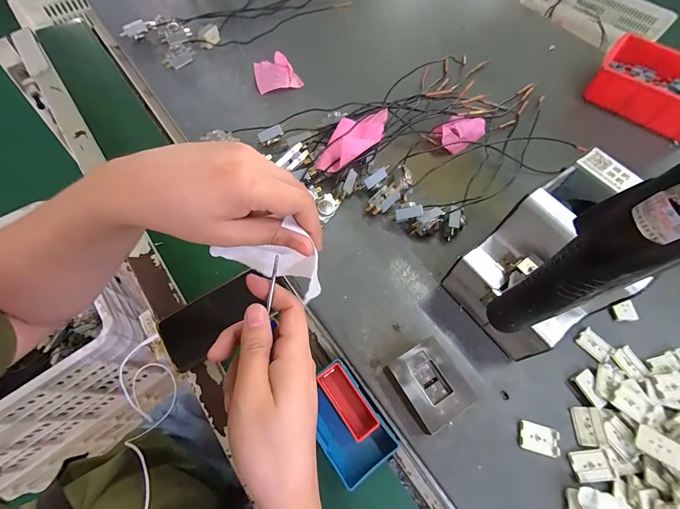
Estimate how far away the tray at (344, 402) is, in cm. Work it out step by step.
Edge pixels: (325, 369), (369, 435)
Actual size ≈ 9.2 cm
Apparent size = sqrt((369 - 325)^2 + (435 - 369)^2) = 79 px
Focal length ≈ 330 px
Distance = focal length * actual size / apparent size = 330 * 9.2 / 79 = 38.4 cm
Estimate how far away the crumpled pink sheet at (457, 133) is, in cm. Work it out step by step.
Edge pixels: (438, 145), (482, 118)
Actual size ≈ 8.3 cm
Apparent size = sqrt((482 - 438)^2 + (145 - 118)^2) = 52 px
Distance = focal length * actual size / apparent size = 330 * 8.3 / 52 = 52.7 cm
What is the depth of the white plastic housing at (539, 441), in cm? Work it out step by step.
Edge pixels: (518, 435), (559, 447)
Actual size ≈ 4.7 cm
Apparent size = sqrt((559 - 518)^2 + (447 - 435)^2) = 43 px
Distance = focal length * actual size / apparent size = 330 * 4.7 / 43 = 36.1 cm
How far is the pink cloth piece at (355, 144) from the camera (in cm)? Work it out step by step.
Edge pixels: (313, 166), (388, 112)
Actual size ≈ 13.8 cm
Apparent size = sqrt((388 - 313)^2 + (166 - 112)^2) = 92 px
Distance = focal length * actual size / apparent size = 330 * 13.8 / 92 = 49.5 cm
